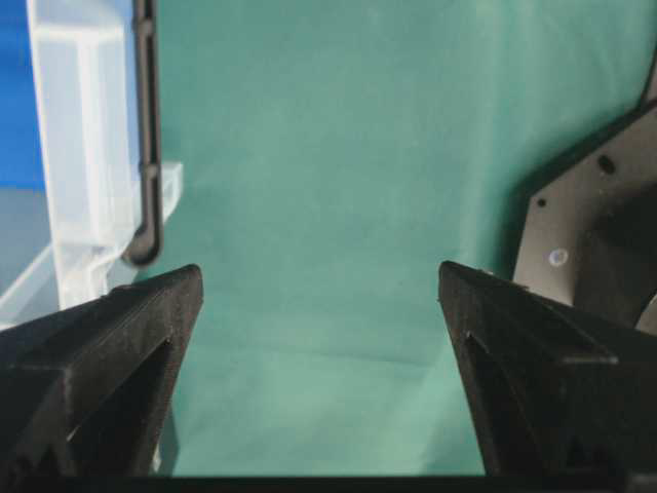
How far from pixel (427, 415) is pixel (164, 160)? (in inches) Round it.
10 in
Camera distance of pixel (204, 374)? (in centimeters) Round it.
48 cm
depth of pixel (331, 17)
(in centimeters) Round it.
37 cm
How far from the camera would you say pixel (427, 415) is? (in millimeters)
492 mm
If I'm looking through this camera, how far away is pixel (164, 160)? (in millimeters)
414 mm
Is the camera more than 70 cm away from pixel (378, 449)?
no
